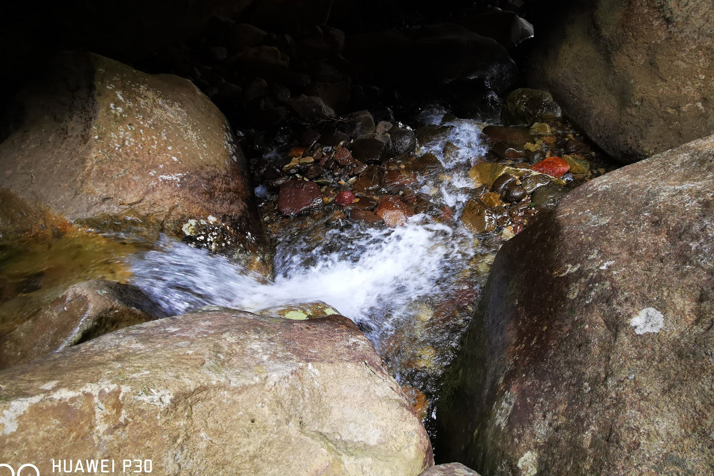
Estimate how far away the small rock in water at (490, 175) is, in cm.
420.7
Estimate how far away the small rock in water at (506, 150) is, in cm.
453.7
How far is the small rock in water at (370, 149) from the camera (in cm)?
468.0
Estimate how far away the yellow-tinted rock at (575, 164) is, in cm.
414.1
